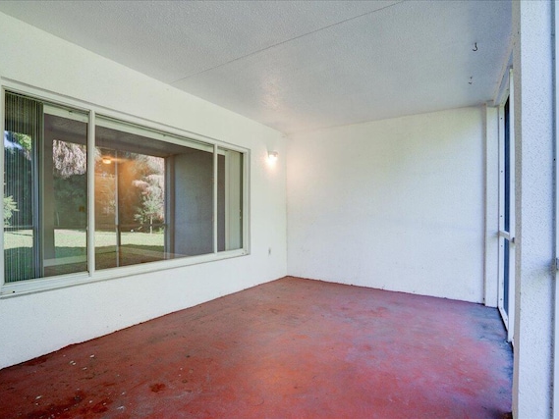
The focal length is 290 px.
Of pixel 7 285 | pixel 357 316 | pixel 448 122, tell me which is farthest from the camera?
pixel 448 122

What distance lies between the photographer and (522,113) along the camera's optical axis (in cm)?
154

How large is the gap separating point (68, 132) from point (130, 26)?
3.98ft

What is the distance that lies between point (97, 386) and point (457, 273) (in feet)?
14.6

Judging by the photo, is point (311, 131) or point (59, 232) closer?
point (59, 232)

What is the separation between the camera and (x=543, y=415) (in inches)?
59.2

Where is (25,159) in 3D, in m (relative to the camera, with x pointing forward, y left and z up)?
(2.61, 2.25, 0.44)

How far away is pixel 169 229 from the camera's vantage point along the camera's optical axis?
3.96 meters

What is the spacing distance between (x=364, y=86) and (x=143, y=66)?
8.35ft

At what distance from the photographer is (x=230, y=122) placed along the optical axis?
178 inches

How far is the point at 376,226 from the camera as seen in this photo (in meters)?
4.80

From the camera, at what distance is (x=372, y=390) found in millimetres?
2052

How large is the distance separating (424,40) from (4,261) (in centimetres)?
408

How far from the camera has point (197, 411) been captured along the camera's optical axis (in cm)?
186

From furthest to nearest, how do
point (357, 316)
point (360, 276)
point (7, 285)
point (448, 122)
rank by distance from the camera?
point (360, 276) > point (448, 122) > point (357, 316) > point (7, 285)

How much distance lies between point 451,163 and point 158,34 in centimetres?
406

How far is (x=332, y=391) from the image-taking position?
2.04 m

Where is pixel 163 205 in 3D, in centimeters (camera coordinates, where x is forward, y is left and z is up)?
(398, 158, 5)

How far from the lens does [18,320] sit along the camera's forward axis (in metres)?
2.44

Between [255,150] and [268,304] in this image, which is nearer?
[268,304]

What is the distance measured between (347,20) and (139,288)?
3384mm

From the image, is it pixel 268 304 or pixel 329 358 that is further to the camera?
pixel 268 304

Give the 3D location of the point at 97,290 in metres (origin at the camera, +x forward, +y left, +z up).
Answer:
(2.93, 1.82, -0.82)
